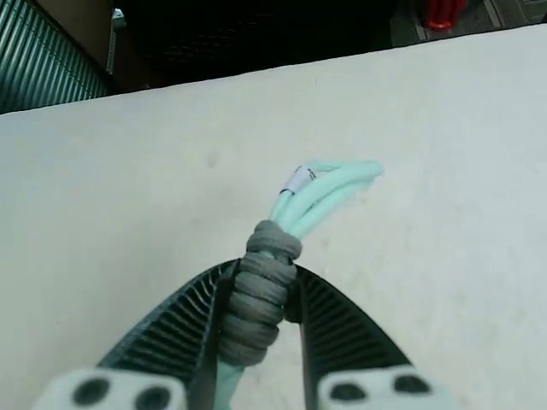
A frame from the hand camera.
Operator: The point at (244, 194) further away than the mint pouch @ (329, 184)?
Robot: Yes
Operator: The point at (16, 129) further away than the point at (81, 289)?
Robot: Yes
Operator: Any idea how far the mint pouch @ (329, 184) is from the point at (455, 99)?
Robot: Going straight from the mint pouch @ (329, 184) to the point at (455, 99) covers 26.1 cm.
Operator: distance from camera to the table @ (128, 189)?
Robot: In this image, the depth of the table @ (128, 189) is roughly 36.8 cm.
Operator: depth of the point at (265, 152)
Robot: The depth of the point at (265, 152) is 36.0 cm.
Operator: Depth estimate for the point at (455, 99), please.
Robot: The depth at the point at (455, 99) is 34.9 cm.
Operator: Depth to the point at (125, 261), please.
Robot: In this image, the depth of the point at (125, 261) is roughly 34.1 cm.
